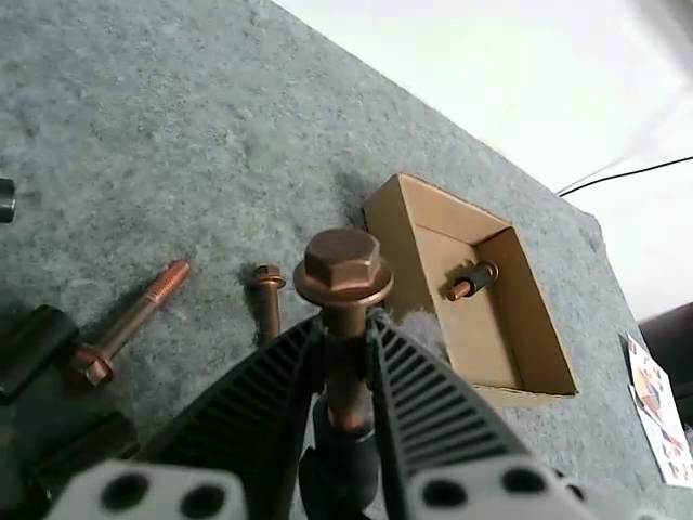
Operator: Let me know the depth of the surface at column 302, row 100.
Robot: ~374 millimeters
Operator: need distance the surface at column 592, row 285 to the surface at column 302, row 100
Robot: ~421 millimeters
Operator: Tell which is farther away: the surface at column 272, row 484 or the surface at column 592, row 285.
Robot: the surface at column 592, row 285
